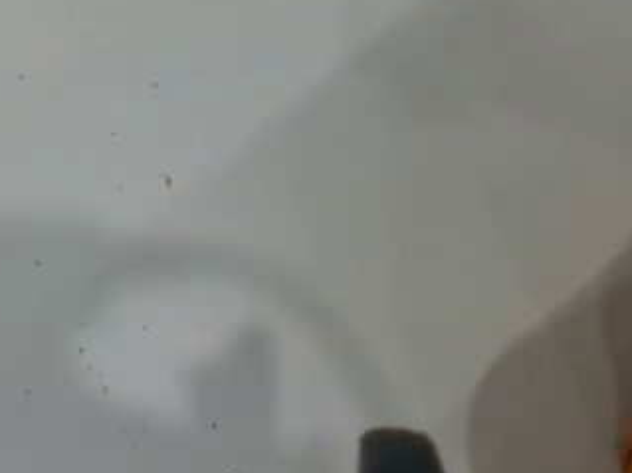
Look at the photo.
### What depth does the camera see point column 212, row 90 at?
[A] 37.1 cm
[B] 17.5 cm
[C] 8.3 cm
[D] 78.6 cm
A

### Find the distance between point column 518, row 72 and point column 212, row 90.
[A] 6.5 cm
[B] 22.8 cm
[C] 9.9 cm
[D] 15.0 cm
C

### Please tell me the depth of point column 121, row 131 as seen from the camera.
[A] 36.3 cm
[B] 18.8 cm
A

### the depth at point column 627, row 222?
[A] 9.7 cm
[B] 19.7 cm
[C] 39.8 cm
C

### how far point column 121, row 131 from point column 627, row 222
[A] 16.5 cm
[B] 11.1 cm
A

